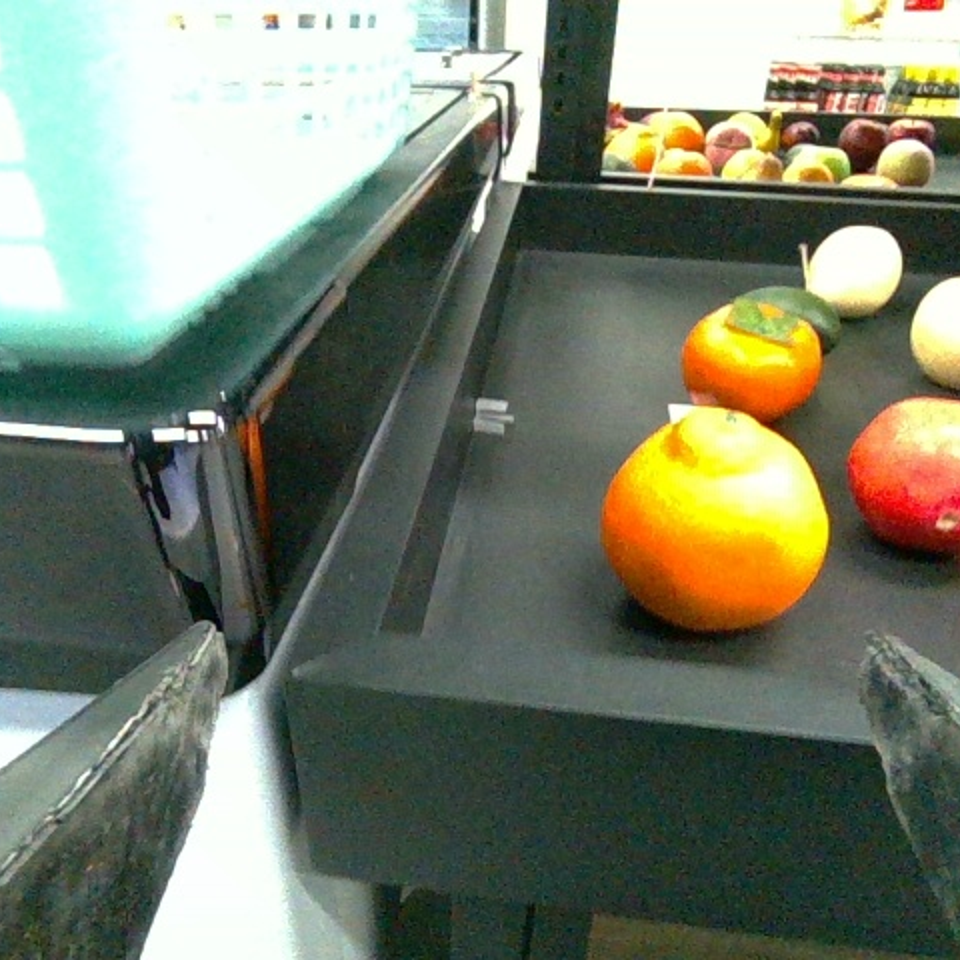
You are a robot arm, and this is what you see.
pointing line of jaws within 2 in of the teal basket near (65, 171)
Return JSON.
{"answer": false}

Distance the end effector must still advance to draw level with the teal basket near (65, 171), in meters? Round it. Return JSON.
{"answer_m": 0.09}

